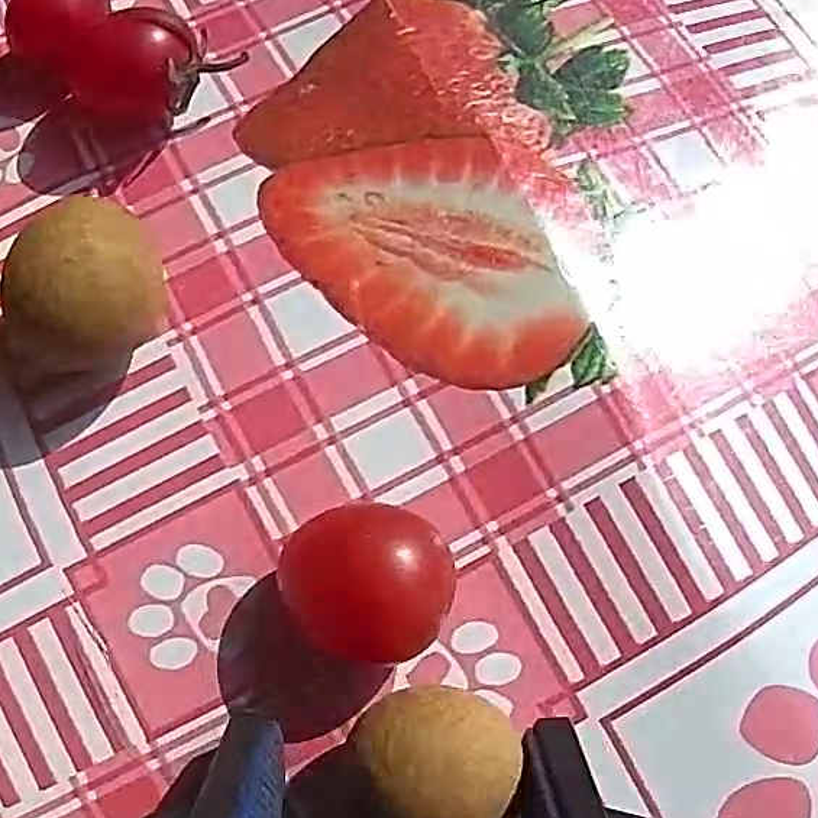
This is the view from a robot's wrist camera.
[request] Does a leftward nudge carry the tan round fruit at [84, 285] toward the centre or away from the centre of the image?
[reply] away from the centre
[request] Were this image turned on its side counterclockwise, would the tan round fruit at [84, 285] be shown below or above the cherry tomato at [365, 574]?
[reply] below
